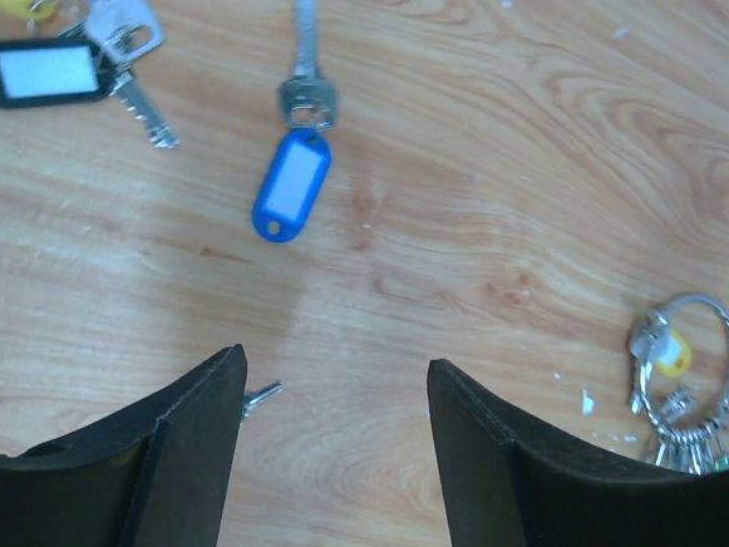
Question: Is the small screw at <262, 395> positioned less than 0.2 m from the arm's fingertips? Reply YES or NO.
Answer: YES

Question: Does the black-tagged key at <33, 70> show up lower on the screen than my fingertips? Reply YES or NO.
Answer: NO

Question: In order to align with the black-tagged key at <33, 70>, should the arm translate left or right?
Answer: left

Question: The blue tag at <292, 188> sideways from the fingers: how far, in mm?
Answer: left by 19 mm

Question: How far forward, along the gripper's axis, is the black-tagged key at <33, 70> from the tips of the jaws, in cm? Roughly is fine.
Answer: 9 cm

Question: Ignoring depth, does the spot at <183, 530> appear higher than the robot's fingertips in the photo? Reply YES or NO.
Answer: NO

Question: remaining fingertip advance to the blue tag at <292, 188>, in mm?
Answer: 86 mm

